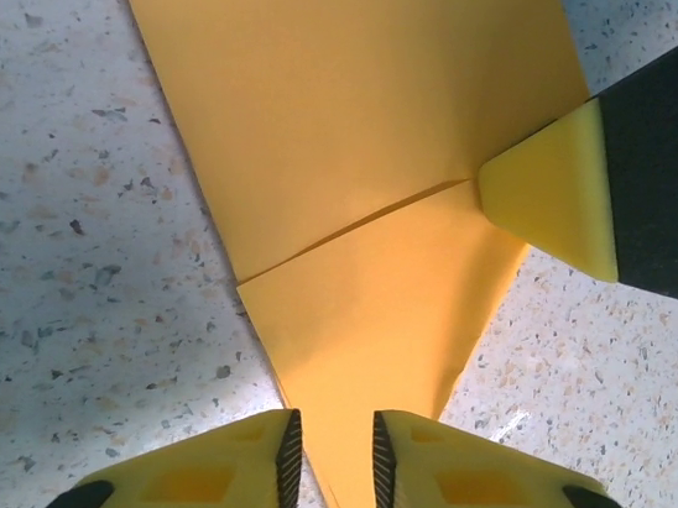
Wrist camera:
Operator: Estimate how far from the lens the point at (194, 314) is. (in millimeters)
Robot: about 116 mm
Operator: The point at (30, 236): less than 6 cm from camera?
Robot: nope
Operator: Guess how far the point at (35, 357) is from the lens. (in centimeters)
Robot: about 10.2 cm
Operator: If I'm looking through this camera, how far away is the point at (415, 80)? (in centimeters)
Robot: about 13.6 cm
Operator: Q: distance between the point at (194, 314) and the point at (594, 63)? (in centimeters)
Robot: about 15.5 cm
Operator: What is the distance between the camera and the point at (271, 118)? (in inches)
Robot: about 4.7 in
